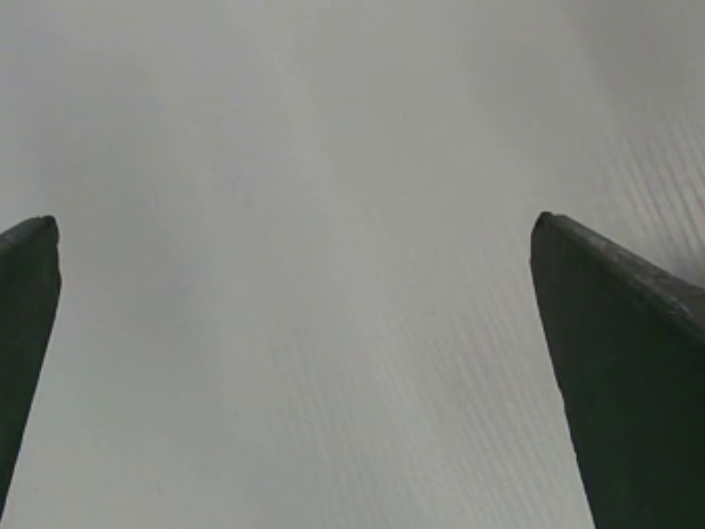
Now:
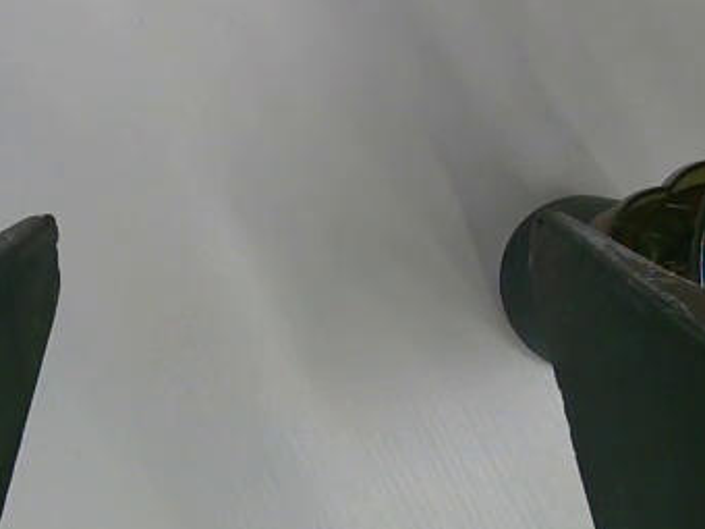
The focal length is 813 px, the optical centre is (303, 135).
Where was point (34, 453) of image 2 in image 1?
[111, 494]
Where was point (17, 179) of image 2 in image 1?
[109, 160]
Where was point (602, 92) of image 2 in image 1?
out of view
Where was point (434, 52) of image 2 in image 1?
[643, 32]
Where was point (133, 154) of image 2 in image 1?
[250, 139]
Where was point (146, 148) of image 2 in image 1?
[266, 133]
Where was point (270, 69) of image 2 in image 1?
[427, 42]
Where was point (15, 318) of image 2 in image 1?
on the gripper
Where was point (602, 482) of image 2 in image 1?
on the gripper
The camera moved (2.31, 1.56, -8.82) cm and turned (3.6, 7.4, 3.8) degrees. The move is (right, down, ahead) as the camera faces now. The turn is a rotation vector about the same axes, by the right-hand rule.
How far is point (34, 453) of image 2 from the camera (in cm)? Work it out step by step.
In image 1: (111, 494)
Lens distortion: small
Without the rotation = (111, 494) rotated by (-3.6, -7.4, -3.8) degrees = (16, 589)
Parallax in y = 589 - 453 = 136 px
Pixels from centre = 589 - 135 = 454 px
Depth = (focal length · move down - pixels from centre · move ahead) / parallax = (813 · 1.56 - 454 · (-8.82)) / 136 = (1268.28 - (-4004.28)) / 136 = 5272.56 / 136 = 38.8 cm
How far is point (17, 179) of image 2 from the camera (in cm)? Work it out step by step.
In image 1: (109, 160)
Lens distortion: small
Without the rotation = (109, 160) rotated by (-3.6, -7.4, -3.8) degrees = (-3, 230)
Parallax in y = 230 - 179 = 51 px
Pixels from centre = 230 - 135 = 95 px
Depth = (focal length · move down - pixels from centre · move ahead) / parallax = (813 · 1.56 - 95 · (-8.82)) / 51 = (1268.28 - (-837.9)) / 51 = 2106.18 / 51 = 41.3 cm
